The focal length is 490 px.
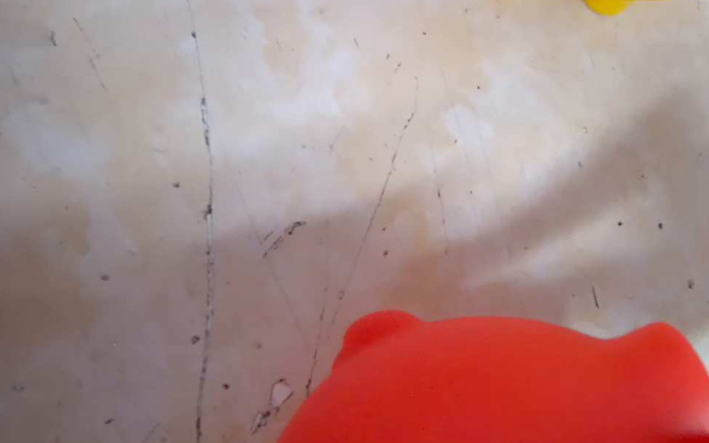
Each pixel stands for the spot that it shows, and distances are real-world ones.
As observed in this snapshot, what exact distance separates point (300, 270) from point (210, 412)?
0.045 metres

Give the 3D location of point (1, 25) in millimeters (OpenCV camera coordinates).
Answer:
(-96, -53, 165)

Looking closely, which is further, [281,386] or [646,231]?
[646,231]

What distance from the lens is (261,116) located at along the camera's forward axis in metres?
0.173

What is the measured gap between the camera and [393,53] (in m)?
0.184

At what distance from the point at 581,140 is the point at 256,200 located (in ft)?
0.426

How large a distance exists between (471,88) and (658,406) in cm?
13.3

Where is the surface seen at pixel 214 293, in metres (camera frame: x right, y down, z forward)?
(-0.039, 0.020, 0.164)

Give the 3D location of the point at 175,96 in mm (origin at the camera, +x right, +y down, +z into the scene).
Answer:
(-53, -37, 170)

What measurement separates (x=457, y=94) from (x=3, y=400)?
0.517ft

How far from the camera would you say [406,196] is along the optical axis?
6.99 inches

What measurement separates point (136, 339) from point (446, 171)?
107mm

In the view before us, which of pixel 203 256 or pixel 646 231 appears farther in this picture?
pixel 646 231

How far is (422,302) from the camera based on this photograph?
174mm

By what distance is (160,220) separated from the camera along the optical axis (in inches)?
6.48

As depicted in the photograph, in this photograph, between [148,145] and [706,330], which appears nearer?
[148,145]

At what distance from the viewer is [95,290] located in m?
0.160

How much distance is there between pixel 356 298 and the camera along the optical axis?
170 millimetres

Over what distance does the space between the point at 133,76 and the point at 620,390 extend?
0.159 meters

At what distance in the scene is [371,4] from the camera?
18.5 cm

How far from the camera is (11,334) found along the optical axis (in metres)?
0.156
